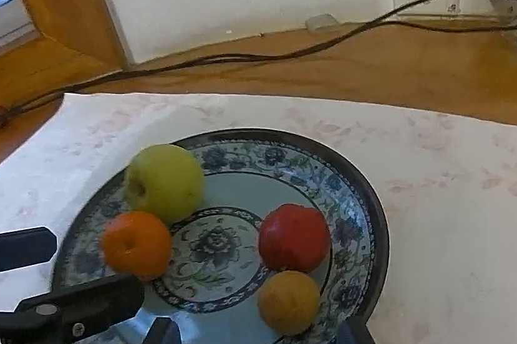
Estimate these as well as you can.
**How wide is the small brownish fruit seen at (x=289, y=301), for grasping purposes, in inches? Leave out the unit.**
1.0

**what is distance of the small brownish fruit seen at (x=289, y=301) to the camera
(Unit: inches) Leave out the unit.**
5.9

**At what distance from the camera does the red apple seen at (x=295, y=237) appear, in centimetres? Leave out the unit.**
16.5

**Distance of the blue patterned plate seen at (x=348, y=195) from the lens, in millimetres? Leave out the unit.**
199

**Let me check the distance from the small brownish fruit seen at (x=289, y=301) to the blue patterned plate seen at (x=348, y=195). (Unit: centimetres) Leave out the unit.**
7.5

